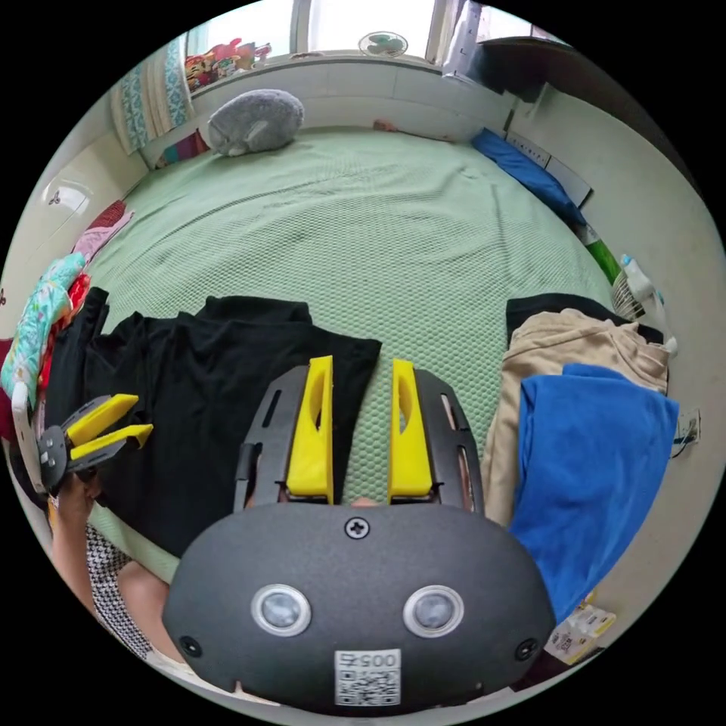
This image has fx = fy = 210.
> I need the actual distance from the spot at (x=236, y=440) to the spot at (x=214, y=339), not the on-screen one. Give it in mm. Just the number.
113
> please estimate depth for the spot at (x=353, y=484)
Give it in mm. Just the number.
163
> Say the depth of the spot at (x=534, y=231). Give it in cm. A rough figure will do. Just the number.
33
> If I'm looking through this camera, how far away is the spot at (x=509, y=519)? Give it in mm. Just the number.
108
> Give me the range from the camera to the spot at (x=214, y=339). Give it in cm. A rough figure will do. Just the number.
20
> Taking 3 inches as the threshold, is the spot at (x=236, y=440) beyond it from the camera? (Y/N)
Y
